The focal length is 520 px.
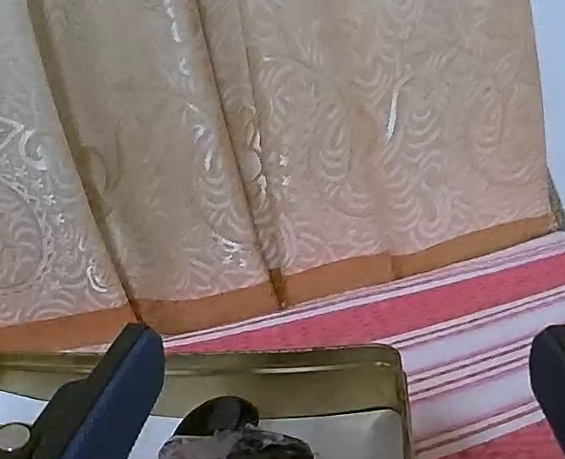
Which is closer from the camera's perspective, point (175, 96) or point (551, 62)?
point (175, 96)

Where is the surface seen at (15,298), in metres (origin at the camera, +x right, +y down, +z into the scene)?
(-0.214, 0.058, 0.375)

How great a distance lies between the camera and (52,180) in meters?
0.348

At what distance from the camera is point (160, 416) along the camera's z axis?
28.9cm

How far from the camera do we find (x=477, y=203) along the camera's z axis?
1.373 feet

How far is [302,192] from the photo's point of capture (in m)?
0.375

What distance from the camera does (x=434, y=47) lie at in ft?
1.174

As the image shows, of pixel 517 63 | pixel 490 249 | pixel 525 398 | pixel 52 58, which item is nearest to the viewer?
pixel 525 398

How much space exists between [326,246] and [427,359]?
124mm

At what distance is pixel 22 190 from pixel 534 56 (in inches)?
16.13

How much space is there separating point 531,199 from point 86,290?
38.1cm

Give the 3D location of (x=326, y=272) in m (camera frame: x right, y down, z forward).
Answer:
(0.034, 0.034, 0.407)

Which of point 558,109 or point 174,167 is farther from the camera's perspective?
point 558,109

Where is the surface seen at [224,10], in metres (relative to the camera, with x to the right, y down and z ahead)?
(-0.043, -0.150, 0.337)

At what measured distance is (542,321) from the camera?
1.039ft

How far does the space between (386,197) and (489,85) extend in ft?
0.398

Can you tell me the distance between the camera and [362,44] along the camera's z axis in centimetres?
35.0

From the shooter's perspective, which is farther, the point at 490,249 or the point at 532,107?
the point at 490,249

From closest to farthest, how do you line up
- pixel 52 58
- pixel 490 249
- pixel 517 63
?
pixel 52 58 < pixel 517 63 < pixel 490 249

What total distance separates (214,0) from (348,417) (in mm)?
277

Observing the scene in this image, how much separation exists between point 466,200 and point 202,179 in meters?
0.215

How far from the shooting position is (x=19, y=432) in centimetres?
7.5

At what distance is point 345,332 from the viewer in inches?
14.42
